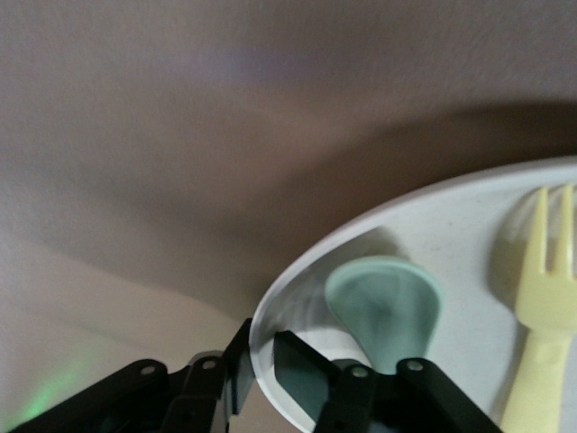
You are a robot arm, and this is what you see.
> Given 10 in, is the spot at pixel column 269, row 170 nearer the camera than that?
yes
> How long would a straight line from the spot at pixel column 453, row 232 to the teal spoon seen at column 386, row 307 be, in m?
0.037 m
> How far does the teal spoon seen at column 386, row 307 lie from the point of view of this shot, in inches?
5.0 in
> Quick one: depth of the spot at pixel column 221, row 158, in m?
0.116 m
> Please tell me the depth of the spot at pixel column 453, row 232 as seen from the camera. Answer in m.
0.107 m
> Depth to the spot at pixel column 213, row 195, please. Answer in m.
0.127 m
